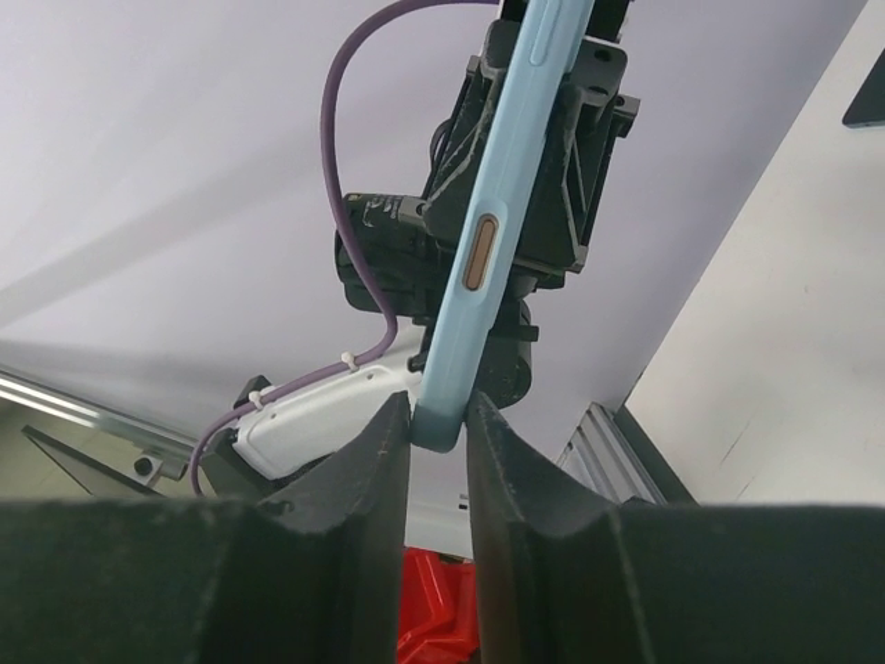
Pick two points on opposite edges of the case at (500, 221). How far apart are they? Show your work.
Physical size: about 1.4 cm
Edges: (467, 211), (520, 228)
Apparent size = sqrt((520 - 467)^2 + (228 - 211)^2) = 56 px
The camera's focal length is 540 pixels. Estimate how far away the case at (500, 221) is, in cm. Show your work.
Depth = focal length * physical size / apparent size = 540 * 1.4 / 56 = 13.5 cm
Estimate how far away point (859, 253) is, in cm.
44.4
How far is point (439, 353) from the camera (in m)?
0.13
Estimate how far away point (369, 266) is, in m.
0.31
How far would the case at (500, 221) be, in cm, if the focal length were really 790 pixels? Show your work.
Depth = focal length * physical size / apparent size = 790 * 1.4 / 56 = 19.8 cm
